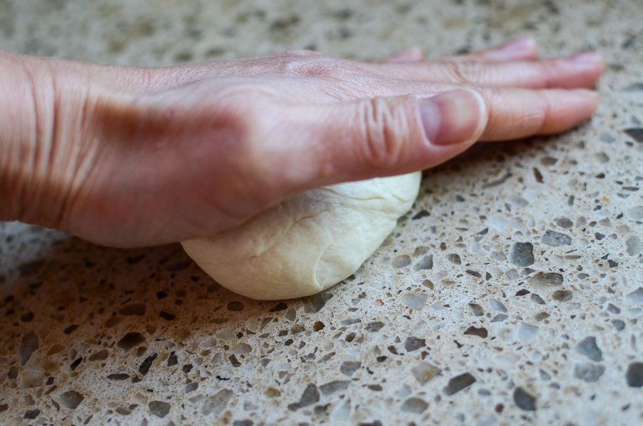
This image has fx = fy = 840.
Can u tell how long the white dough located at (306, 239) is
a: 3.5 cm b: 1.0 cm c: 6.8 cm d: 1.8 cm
c
